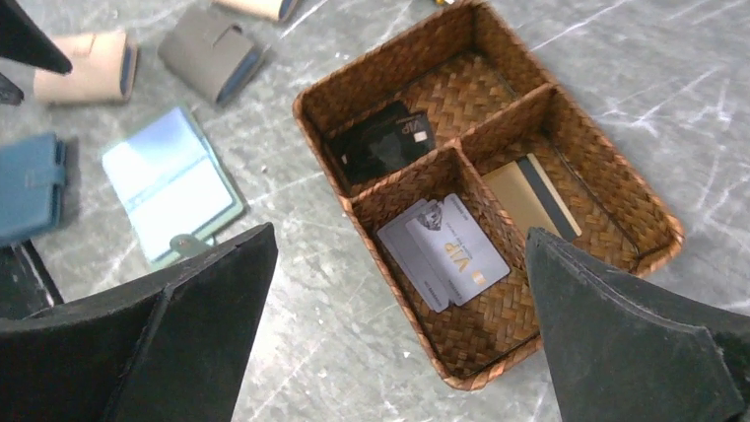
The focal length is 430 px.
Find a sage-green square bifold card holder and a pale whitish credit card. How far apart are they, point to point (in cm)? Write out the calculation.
Sage-green square bifold card holder: at (181, 202), depth ≈ 41.8 cm
Pale whitish credit card: at (469, 264), depth ≈ 36.6 cm
Offset across the image ≈ 28.0 cm
Depth offset = 41.8 − 36.6 = 5.2 cm
Total distance = √(offset across the image² + depth offset²) = √(28.0² + 5.2²) = 28.5 cm
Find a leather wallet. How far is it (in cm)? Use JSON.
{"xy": [101, 52], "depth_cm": 47.3}
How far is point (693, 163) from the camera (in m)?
0.38
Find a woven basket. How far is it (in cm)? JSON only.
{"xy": [457, 67], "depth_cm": 43.5}
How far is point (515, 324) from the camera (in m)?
0.35
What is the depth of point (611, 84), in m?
0.41
